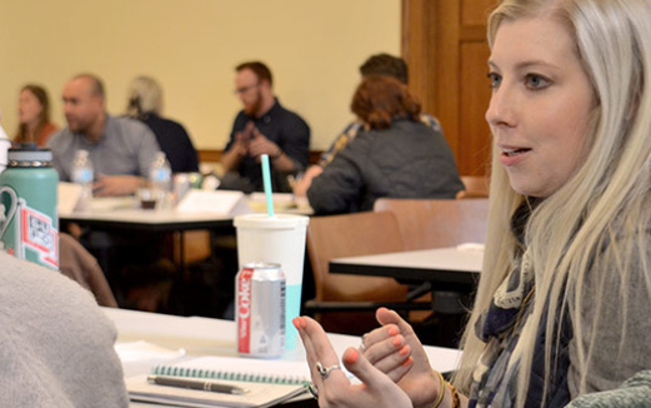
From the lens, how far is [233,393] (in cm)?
150

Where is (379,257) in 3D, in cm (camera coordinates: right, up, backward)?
(14, -14, -314)

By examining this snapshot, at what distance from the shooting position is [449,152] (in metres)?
5.15

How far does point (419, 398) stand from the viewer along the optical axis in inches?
60.7

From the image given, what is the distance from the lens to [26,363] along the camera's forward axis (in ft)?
2.64

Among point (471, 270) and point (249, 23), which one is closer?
point (471, 270)

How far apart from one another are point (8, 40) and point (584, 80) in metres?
9.09

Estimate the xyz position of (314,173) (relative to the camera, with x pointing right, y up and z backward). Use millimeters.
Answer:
(-57, 155, -5977)

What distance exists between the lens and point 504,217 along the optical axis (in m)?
1.62

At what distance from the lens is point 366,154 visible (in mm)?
4967

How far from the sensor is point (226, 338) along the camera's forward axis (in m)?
1.98

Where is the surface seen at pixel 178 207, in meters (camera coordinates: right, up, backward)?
(-0.70, -0.01, -5.54)

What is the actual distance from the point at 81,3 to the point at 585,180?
8.49 meters

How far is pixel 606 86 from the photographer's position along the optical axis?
139 centimetres

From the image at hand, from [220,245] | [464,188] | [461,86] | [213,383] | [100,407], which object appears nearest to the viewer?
[100,407]

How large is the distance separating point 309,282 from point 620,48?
2945 mm

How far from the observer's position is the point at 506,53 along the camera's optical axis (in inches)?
58.4

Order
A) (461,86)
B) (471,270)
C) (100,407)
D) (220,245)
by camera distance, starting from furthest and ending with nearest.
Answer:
(461,86) → (220,245) → (471,270) → (100,407)

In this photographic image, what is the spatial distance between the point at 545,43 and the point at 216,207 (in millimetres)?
3972

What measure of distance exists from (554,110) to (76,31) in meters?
8.47

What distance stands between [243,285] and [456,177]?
335 cm

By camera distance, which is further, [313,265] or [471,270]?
[313,265]
